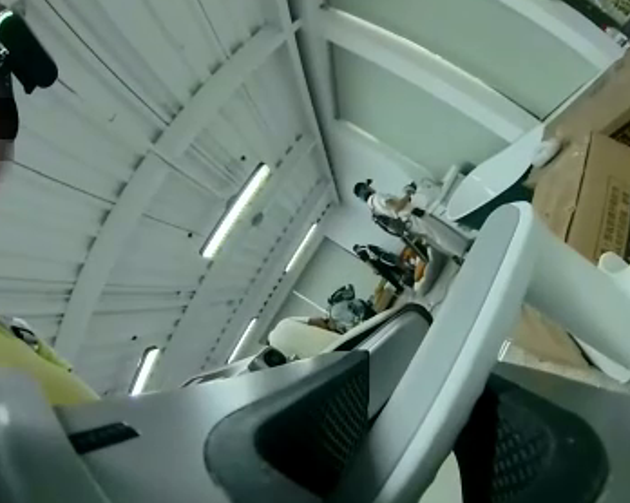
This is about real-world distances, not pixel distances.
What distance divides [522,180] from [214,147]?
8.671 feet

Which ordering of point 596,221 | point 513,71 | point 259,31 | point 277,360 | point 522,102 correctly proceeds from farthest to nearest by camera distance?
1. point 259,31
2. point 522,102
3. point 513,71
4. point 596,221
5. point 277,360

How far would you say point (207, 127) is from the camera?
7.784 feet

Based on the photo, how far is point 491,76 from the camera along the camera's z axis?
141.3 cm

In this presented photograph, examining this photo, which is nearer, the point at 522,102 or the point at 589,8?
the point at 589,8

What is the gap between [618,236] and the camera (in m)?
0.369

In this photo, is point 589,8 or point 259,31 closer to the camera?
point 589,8

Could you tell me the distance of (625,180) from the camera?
0.385 metres

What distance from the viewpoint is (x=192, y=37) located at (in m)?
1.639

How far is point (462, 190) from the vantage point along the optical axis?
2216 mm

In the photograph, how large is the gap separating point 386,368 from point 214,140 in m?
2.840

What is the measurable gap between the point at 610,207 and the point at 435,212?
8.171 feet

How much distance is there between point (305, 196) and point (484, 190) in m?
3.722

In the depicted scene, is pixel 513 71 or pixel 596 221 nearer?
pixel 596 221

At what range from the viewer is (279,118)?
10.375ft

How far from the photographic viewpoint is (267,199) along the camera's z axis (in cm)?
383.1

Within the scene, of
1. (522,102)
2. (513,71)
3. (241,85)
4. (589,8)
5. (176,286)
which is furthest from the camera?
(176,286)

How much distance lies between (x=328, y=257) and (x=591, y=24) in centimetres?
504.4

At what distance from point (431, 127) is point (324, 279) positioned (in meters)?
3.624

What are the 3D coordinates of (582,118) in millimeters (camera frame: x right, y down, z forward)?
(1102, -570, 712)

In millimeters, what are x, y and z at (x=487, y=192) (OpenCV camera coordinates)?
(1288, -439, 1755)

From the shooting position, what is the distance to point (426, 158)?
2.991m

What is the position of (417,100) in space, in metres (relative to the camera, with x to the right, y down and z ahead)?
(0.880, -1.411, 2.181)
